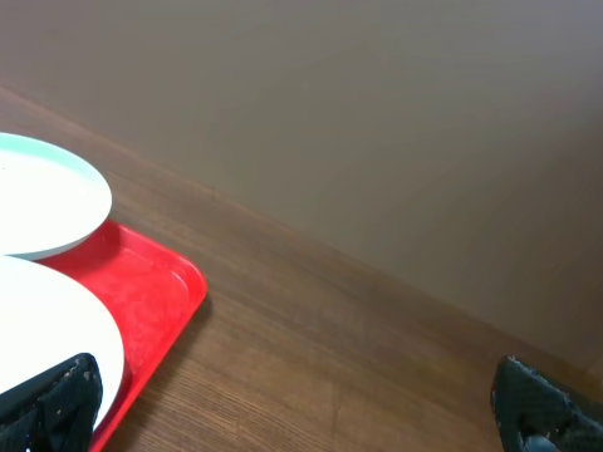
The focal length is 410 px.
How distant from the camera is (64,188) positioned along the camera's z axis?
1.354ft

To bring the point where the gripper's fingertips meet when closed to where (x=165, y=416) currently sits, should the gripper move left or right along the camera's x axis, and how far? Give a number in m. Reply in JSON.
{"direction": "left", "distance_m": 0.092}

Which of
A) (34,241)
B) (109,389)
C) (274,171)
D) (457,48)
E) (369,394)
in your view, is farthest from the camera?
(274,171)

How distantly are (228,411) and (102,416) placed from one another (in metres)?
0.096

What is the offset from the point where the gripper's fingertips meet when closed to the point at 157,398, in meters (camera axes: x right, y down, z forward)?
(-0.100, 0.088, 0.191)

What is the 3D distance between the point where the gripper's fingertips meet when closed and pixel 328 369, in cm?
31.7

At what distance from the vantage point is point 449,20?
50.4 cm

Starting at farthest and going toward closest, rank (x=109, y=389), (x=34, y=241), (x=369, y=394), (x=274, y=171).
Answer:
(x=274, y=171) > (x=369, y=394) > (x=34, y=241) > (x=109, y=389)

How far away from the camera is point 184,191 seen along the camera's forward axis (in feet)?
1.892

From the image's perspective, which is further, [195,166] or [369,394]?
[195,166]

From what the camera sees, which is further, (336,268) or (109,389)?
(336,268)

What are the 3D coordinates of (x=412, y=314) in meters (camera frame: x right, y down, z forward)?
(0.154, 0.123, 0.569)

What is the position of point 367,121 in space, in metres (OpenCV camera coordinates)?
(0.091, -0.145, 0.564)

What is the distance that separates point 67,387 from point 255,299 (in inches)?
14.11

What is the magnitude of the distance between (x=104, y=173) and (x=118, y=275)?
20.9cm

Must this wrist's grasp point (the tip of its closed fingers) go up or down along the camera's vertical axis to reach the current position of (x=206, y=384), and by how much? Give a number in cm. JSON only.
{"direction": "down", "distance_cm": 8.9}

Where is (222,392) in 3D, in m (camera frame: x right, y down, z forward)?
(-0.061, 0.129, 0.315)

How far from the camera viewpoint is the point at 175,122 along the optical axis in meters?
0.599

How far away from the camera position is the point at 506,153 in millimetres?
558

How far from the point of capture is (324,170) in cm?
59.8

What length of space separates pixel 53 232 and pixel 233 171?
0.294 metres

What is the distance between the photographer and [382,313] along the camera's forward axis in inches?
21.07

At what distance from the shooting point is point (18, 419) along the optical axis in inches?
2.64

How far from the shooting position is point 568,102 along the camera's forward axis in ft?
1.718

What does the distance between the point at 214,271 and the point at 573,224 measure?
0.507 meters

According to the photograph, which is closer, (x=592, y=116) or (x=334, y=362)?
(x=334, y=362)
